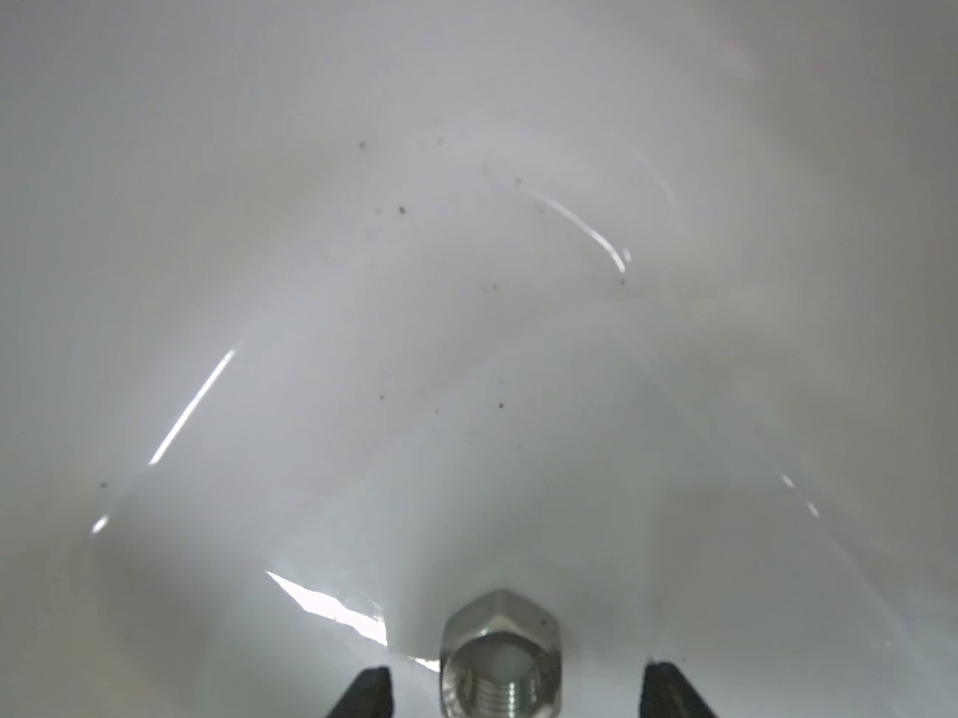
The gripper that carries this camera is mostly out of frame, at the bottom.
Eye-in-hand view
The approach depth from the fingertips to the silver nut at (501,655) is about 0.8 cm.
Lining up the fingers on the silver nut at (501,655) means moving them 0.3 cm left and 0.1 cm up.
